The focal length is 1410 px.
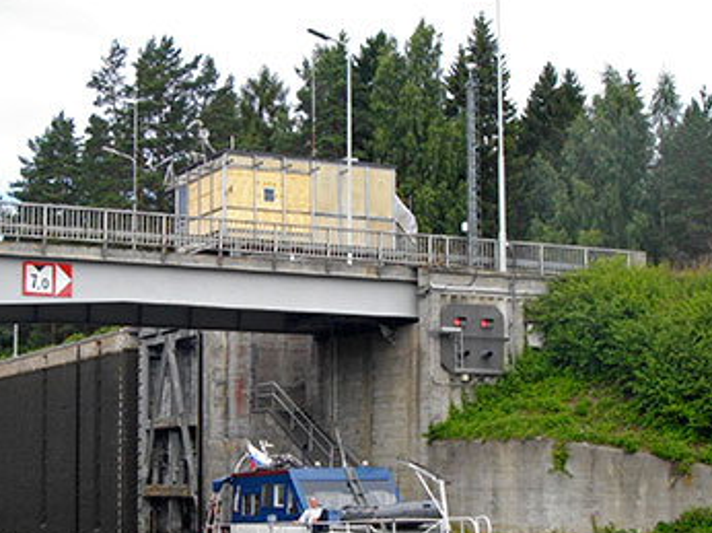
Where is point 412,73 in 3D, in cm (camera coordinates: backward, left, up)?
(-7676, -302, 1033)

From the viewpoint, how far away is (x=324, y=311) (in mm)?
42738

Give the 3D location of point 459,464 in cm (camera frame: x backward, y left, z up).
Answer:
(-4190, -309, -589)

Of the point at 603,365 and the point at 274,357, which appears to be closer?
the point at 603,365

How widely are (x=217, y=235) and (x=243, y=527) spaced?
10.4m

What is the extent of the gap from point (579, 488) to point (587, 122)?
4278cm

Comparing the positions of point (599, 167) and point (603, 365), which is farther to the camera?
point (599, 167)

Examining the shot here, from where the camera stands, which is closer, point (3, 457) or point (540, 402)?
point (540, 402)

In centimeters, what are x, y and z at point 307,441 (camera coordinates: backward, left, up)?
(-4928, 170, -613)

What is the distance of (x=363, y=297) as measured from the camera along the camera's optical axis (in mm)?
43570

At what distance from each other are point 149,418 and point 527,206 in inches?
1160

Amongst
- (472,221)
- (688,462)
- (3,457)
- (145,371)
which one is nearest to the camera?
(688,462)

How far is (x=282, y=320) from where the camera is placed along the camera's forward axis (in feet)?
151

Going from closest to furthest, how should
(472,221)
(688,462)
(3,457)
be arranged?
(688,462) → (472,221) → (3,457)

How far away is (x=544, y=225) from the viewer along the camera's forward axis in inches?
2913

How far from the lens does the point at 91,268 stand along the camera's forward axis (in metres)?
39.2

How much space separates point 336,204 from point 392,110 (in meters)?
26.9

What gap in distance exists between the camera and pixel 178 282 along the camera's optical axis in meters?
40.4

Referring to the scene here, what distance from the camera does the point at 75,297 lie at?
38.9 m

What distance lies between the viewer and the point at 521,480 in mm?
40165

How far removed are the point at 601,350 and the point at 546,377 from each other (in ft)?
6.89

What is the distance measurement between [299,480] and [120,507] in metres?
30.4

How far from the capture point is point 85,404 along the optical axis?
64504mm
